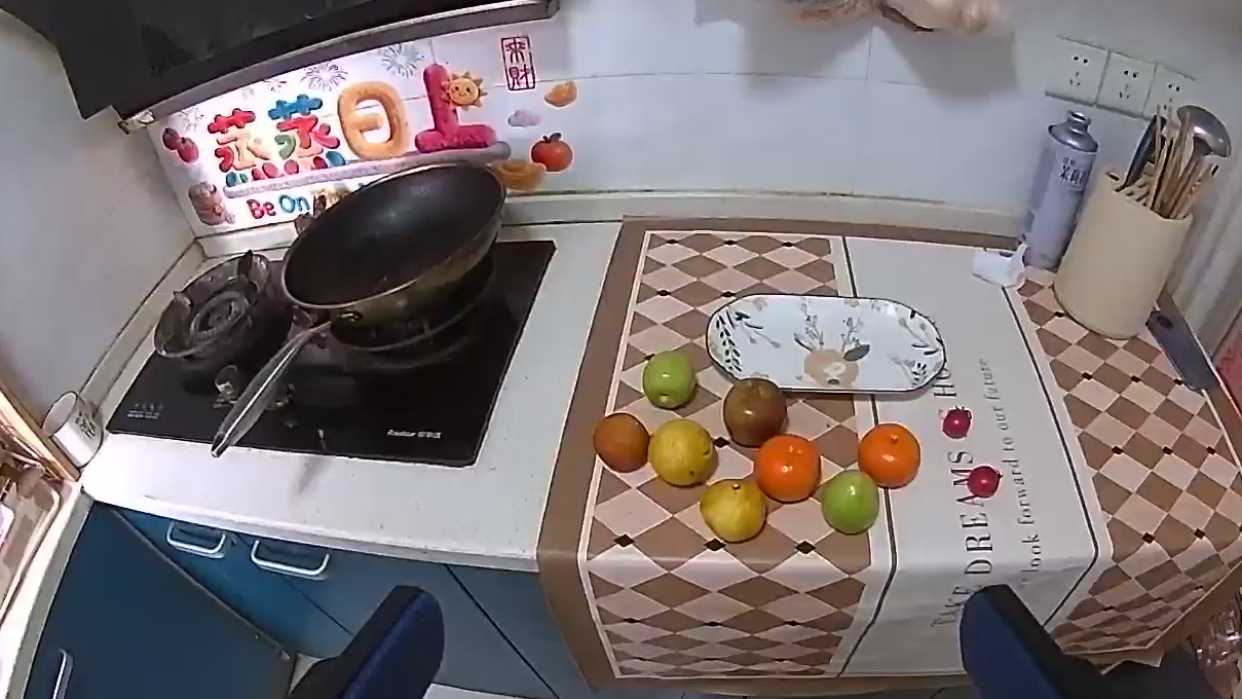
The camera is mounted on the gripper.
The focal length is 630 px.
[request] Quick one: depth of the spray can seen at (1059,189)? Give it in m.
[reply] Estimated at 0.747 m.
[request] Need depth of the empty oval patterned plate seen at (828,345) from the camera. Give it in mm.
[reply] Its depth is about 729 mm.
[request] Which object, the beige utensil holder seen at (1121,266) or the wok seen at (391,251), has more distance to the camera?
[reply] The wok, I'd say.
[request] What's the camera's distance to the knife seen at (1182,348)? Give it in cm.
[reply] The knife seen at (1182,348) sits about 71.7 cm away.
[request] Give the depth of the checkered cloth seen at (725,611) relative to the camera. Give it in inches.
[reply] Estimated at 23.7 in.
